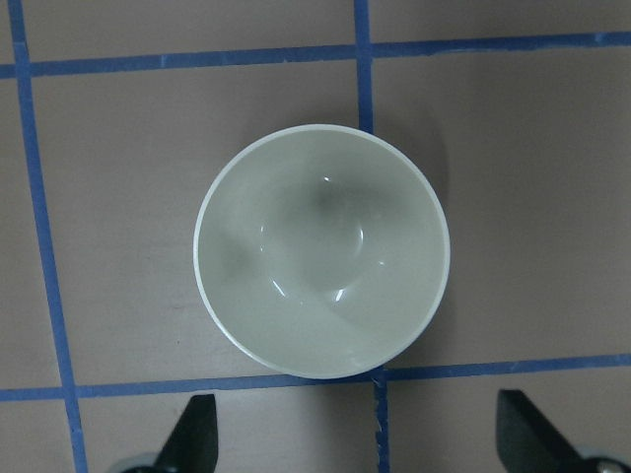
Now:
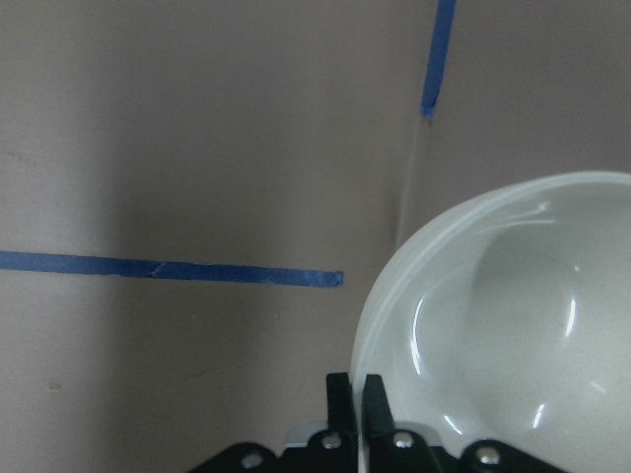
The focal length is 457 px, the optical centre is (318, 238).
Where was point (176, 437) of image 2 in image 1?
out of view
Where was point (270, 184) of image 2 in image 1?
[585, 297]
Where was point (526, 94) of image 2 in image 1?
out of view
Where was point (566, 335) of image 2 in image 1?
out of view
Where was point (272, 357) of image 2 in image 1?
[592, 420]
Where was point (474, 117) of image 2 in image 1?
out of view
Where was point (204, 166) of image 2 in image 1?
[538, 291]
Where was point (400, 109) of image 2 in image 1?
out of view
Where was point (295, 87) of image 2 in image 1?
[599, 228]
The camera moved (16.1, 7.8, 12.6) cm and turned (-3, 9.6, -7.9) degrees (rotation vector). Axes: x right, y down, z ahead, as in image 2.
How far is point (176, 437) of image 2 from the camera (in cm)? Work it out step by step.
In image 1: out of view, so can't triangulate
Depth by eye ≈ 27.5 cm
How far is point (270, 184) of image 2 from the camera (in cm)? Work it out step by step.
In image 1: (585, 297)
Lens distortion: small
Without the rotation = (585, 297) rotated by (3, -9.6, 7.9) degrees = (482, 297)
Parallax in x = 482 - 270 = 212 px
Pixels from centre = 482 - 318 = 164 px
Depth = (focal length × move right - pixels from centre × move ahead) / parallax = (457 × 16.1 - 164 × 12.6) / 212 = (7357.7 - 2066.4) / 212 = 5291.3 / 212 = 25.0 cm
